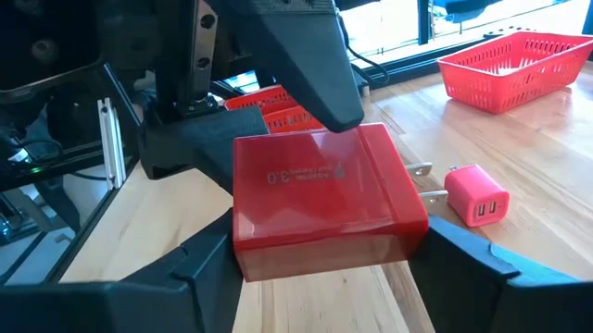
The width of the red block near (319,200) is 5.5 cm.
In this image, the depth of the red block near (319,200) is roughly 9.0 cm.
